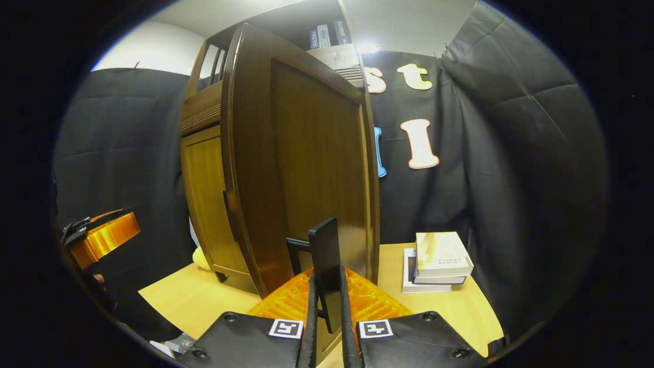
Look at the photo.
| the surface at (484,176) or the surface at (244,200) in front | the surface at (244,200) |
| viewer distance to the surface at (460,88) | 766 millimetres |
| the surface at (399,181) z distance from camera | 1005 millimetres |
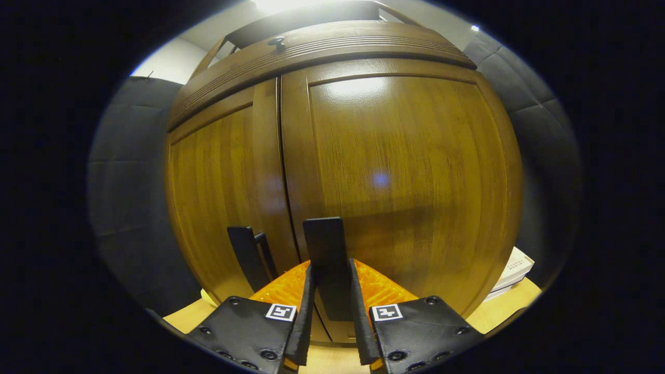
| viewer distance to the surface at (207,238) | 184 millimetres |
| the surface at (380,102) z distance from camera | 131 millimetres |
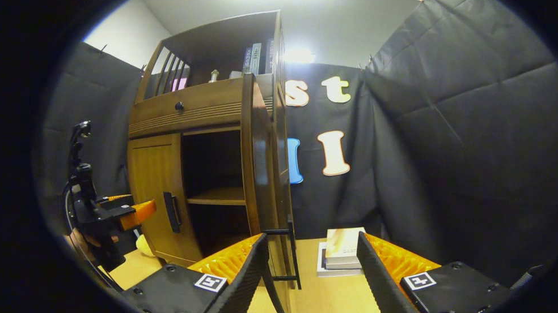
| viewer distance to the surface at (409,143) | 717 millimetres |
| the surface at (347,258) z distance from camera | 486 millimetres |
